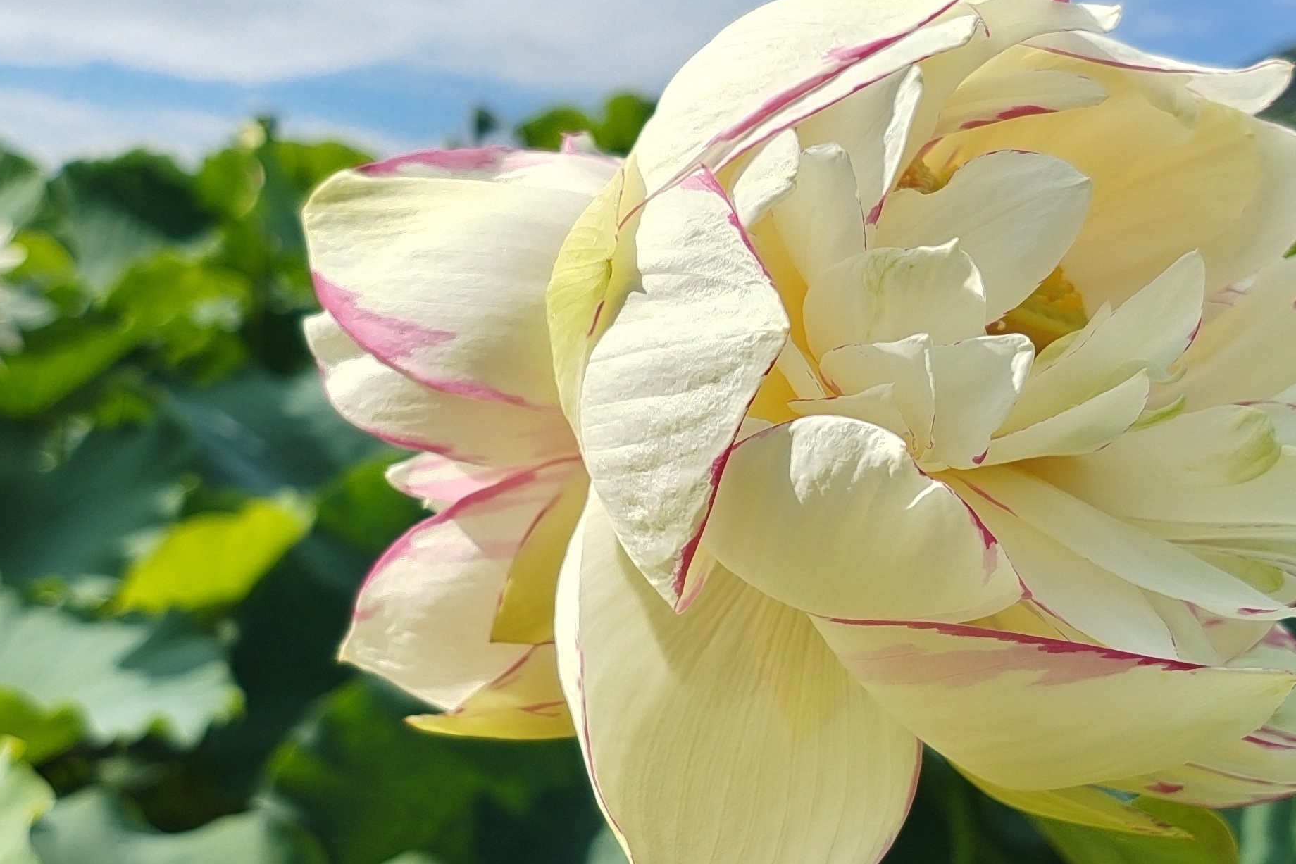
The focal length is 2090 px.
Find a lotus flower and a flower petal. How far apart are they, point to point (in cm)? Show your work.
Lotus flower: at (866, 433), depth ≈ 35.8 cm
Flower petal: at (1049, 700), depth ≈ 36.0 cm
Gap in the image plane ≈ 5.6 cm
Depth gap = 36.0 − 35.8 = 0.2 cm
Distance = √(gap in the image plane² + depth gap²) = √(5.6² + 0.2²) = 5.6 cm
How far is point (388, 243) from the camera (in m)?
0.420
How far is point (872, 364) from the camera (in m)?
0.373
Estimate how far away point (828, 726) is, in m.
0.387
